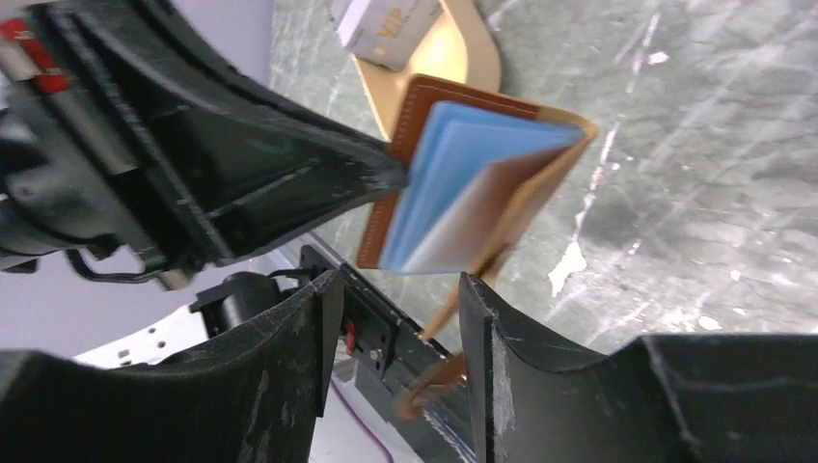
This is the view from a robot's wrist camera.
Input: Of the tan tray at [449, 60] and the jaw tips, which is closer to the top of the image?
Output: the tan tray at [449, 60]
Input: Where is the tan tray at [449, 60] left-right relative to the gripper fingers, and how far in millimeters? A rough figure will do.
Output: right 31
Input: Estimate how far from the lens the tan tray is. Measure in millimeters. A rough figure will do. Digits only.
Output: 327
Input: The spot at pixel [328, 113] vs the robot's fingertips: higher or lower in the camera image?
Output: higher
